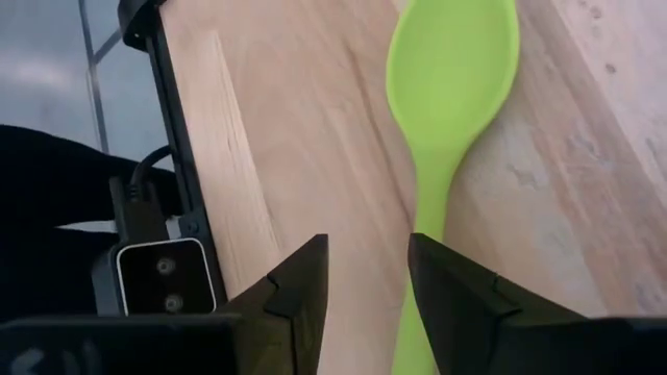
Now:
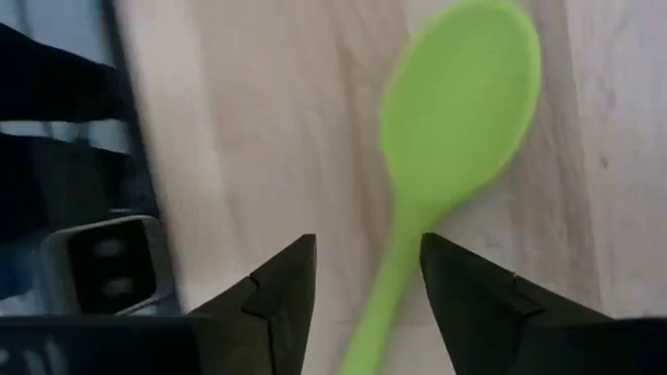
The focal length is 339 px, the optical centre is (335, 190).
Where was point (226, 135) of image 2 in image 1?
[261, 152]
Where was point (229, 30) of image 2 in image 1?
[256, 65]
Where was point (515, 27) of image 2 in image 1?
out of view
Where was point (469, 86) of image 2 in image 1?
[460, 36]
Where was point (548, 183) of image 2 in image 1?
[562, 103]
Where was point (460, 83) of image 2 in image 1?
[451, 36]
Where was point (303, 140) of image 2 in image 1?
[327, 135]
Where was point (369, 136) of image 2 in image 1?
[384, 114]
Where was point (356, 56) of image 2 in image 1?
[361, 52]
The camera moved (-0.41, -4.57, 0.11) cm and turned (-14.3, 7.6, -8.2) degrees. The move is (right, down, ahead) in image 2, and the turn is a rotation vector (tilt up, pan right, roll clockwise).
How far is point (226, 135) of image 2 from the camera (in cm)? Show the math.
Match in image 1: (261, 152)
Lens distortion: small
With the camera's turn undone = (261, 152) rotated by (14.3, -7.6, 8.2) degrees = (219, 44)
Parallax in y = 44 − 135 = -91 px
Pixels from centre = 44 − 190 = -146 px
Depth = (focal length × move down − pixels from centre × move ahead) / parallax = (339 × (-4.57) − (-146) × 0.11) / (-91) = (-1549.23 − (-16.06)) / (-91) = -1533.17 / (-91) = 16.8 cm
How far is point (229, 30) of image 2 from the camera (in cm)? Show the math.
Match in image 1: (256, 65)
Lens distortion: small
With the camera's turn undone = (256, 65) rotated by (14.3, -7.6, 8.2) degrees = (220, -68)
Parallax in y = -68 − 30 = -98 px
Pixels from centre = -68 − 190 = -258 px
Depth = (focal length × move down − pixels from centre × move ahead) / parallax = (339 × (-4.57) − (-258) × 0.11) / (-98) = (-1549.23 − (-28.38)) / (-98) = -1520.85 / (-98) = 15.5 cm
